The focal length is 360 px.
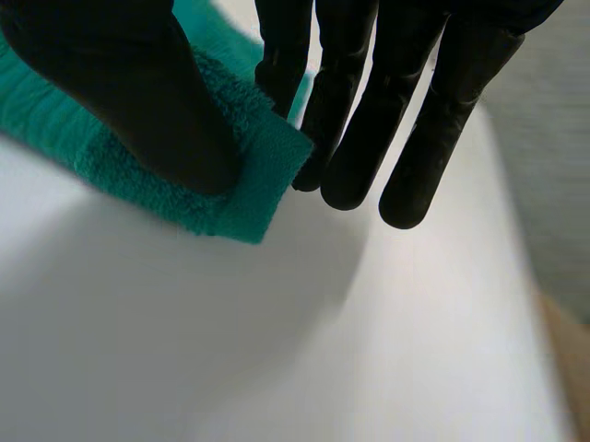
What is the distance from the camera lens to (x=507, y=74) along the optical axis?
0.565 m
